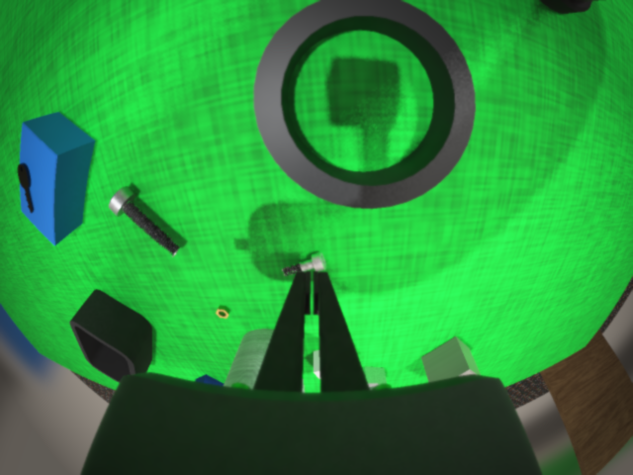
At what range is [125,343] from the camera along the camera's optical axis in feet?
0.54

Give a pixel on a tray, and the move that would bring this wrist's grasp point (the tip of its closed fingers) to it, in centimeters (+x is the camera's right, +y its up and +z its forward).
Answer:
(114, 333), offset (-18.3, -6.6, 4.1)

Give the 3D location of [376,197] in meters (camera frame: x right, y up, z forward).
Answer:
(0.028, 0.018, 0.112)

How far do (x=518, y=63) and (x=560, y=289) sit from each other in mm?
248

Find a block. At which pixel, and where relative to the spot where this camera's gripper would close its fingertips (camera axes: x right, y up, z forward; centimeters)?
(449, 361), offset (12.9, -9.6, 7.1)

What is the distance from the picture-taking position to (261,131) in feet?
0.32

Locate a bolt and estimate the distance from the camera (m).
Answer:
[307,265], 0.152 m

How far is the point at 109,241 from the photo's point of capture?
0.505 feet

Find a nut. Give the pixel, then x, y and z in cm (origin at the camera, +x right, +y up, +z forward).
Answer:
(223, 311), at (-7.3, -5.7, 17.9)

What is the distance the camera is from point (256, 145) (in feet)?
0.40

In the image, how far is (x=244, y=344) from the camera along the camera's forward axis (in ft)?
0.61

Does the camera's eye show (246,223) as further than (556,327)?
No

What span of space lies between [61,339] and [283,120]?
56.9 cm

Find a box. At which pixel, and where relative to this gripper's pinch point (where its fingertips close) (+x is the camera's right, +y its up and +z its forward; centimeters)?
(55, 173), offset (-15.4, 6.1, -3.5)

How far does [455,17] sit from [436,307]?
0.672 ft

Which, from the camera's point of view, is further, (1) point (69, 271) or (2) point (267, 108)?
(1) point (69, 271)

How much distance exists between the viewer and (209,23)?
0.09m

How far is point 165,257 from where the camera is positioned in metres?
0.16

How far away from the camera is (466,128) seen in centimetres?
9.3

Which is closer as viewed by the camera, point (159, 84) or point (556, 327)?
point (159, 84)

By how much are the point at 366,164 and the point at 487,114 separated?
8.1 centimetres

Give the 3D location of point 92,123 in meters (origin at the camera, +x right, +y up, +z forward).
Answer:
(-0.150, 0.076, 0.106)
